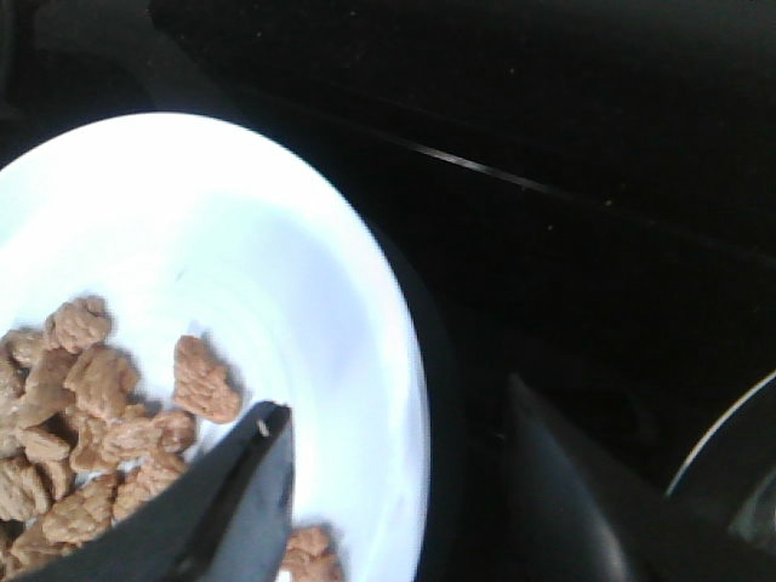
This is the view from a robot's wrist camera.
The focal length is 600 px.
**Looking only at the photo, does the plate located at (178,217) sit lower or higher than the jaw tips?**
Higher.

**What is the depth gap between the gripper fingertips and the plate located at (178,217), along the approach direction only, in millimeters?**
82 mm.

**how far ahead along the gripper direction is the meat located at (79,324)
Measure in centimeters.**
6.9 cm.

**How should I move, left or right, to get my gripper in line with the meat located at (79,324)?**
Left.

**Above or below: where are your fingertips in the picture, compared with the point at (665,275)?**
Below.

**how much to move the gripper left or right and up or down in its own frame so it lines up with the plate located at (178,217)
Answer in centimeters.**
Left: 6.7 cm, up: 2.3 cm.

